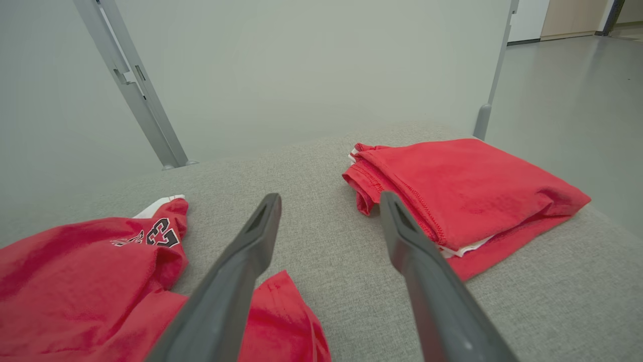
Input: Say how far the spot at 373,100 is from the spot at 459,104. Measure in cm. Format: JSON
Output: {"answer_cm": 29.3}
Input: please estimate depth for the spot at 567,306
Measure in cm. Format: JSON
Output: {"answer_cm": 17.4}
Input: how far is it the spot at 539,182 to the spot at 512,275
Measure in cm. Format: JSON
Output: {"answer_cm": 9.4}
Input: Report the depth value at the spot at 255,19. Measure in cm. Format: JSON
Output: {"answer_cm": 56.5}
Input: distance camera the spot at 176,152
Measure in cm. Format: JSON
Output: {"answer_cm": 69.8}
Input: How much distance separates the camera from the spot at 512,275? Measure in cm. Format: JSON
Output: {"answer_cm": 19.6}
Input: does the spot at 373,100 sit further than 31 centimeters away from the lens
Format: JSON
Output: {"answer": true}
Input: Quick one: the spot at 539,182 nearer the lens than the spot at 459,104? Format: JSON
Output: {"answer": true}
